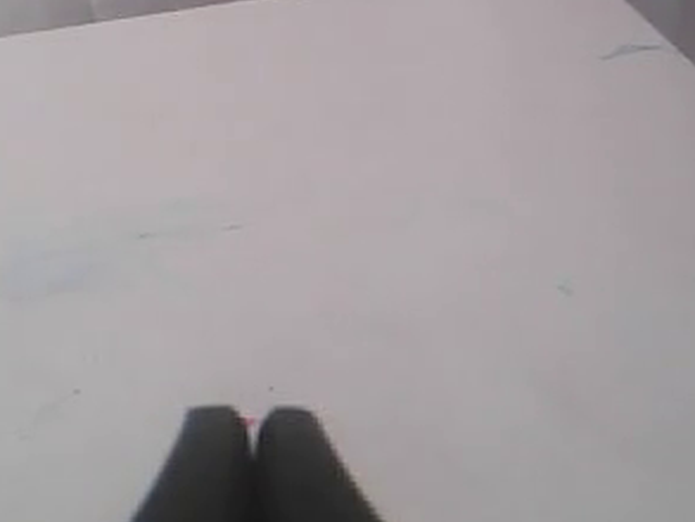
Question: Give the 3D distance separating the spot at (563, 17) and the spot at (406, 288).
Answer: Approximately 0.261 m.

Question: farther from camera: the spot at (17, 48) than the spot at (328, 209)?
Answer: Yes.

Question: What is the distance between the camera and the spot at (525, 183)?
Answer: Approximately 0.503 m.

Question: What depth would a depth sensor at the camera report for the spot at (283, 3)?
Answer: Approximately 0.688 m.

Question: Does the spot at (281, 357) sit beyond the 0.24 m mark from the camera?
Answer: Yes.

